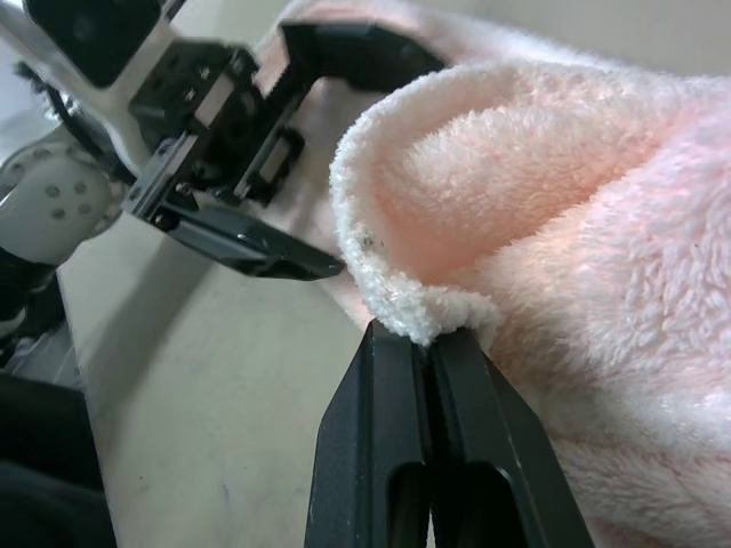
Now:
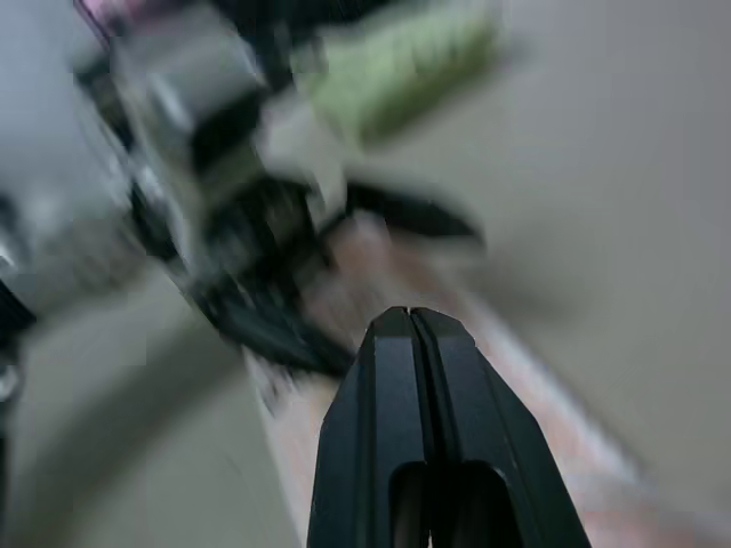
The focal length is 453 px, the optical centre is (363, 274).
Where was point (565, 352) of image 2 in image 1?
[559, 21]
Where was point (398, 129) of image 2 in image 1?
out of view
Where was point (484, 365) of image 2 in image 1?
on the gripper
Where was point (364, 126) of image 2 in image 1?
out of view
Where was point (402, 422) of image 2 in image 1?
on the gripper
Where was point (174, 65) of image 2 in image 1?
out of view
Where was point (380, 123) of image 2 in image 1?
out of view
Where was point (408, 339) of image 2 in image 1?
on the gripper
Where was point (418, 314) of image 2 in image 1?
on the gripper
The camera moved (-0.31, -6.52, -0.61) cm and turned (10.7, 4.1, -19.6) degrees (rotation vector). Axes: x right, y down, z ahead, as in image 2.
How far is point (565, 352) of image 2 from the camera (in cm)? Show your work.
Same point in image 1: (559, 21)
Lens distortion: small
Without the rotation = (559, 21) rotated by (-10.7, -4.1, 19.6) degrees = (563, 192)
Shift in y = 192 - 352 = -160 px
Pixels from centre = 192 - 274 = -82 px
Depth = (focal length * move down - pixels from centre * move ahead) / shift = (453 * (-6.52) - (-82) * (-0.61)) / (-160) = (-2953.56 - 50.02) / (-160) = -3003.58 / (-160) = 18.8 cm
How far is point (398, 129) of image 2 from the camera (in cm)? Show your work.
Same point in image 1: out of view, so can't triangulate
Depth: about 37.7 cm
